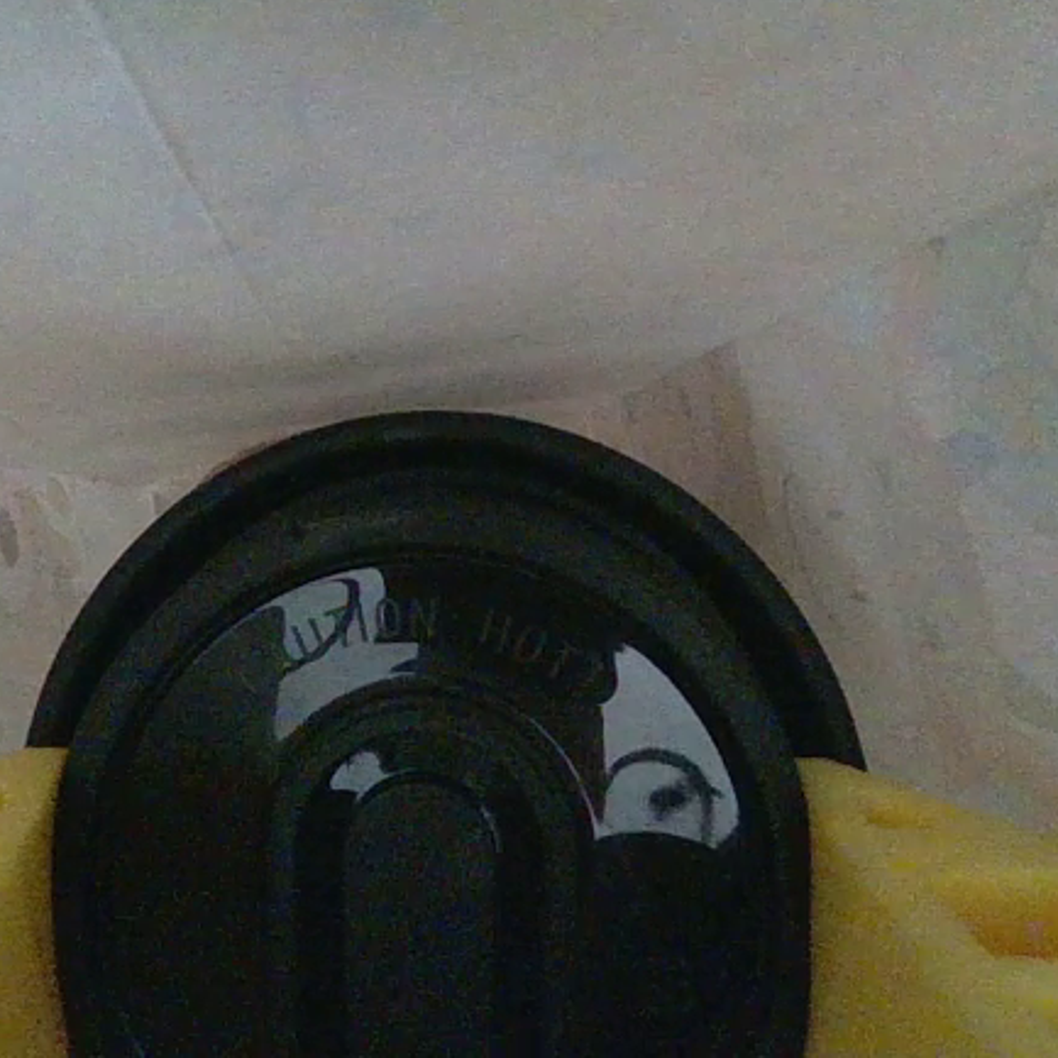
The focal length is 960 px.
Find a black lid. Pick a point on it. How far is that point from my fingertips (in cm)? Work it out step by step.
Where the fingertips would meet: pixel (436, 815), depth ≈ 9.4 cm
Black lid: pixel (436, 714), depth ≈ 8.0 cm
Ahead = object depth − fingertip depth = 8.0 − 9.4 = -1.4 cm
Right of the fingertips ≈ 0.0 cm
Down from the fingertips ≈ -1.3 cm
Distance = √(ahead² + right² + down²) = √((-1.4)² + 0.0² + (-1.3)²) = 1.9 cm
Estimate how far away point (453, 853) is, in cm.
7.9
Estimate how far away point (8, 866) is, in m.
0.074
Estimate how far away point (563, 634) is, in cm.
8.2
